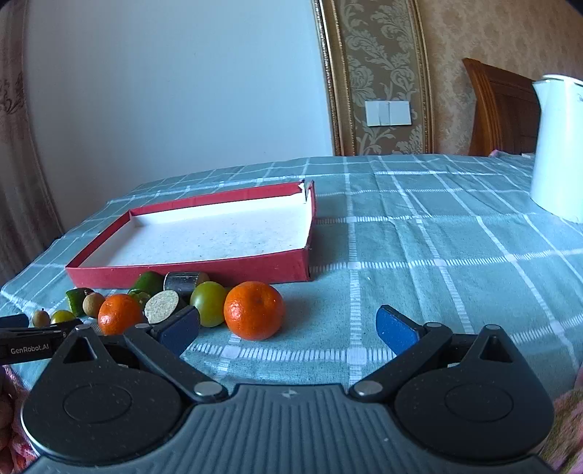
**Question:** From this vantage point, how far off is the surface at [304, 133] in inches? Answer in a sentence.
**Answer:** From where the picture was taken, the surface at [304, 133] is about 35.4 inches away.

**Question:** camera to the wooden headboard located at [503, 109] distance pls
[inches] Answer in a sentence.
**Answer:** From where the picture was taken, the wooden headboard located at [503, 109] is about 30.2 inches away.

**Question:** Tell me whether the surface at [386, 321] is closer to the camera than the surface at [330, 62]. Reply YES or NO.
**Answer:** YES

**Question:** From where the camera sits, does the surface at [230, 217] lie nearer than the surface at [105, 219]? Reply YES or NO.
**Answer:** YES

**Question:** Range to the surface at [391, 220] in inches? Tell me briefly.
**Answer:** The depth of the surface at [391, 220] is 13.0 inches.

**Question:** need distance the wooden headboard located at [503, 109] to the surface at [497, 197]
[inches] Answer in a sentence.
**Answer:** The wooden headboard located at [503, 109] and the surface at [497, 197] sit about 32.9 inches from each other.

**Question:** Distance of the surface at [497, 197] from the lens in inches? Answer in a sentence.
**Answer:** The image puts the surface at [497, 197] at a depth of 14.0 inches.

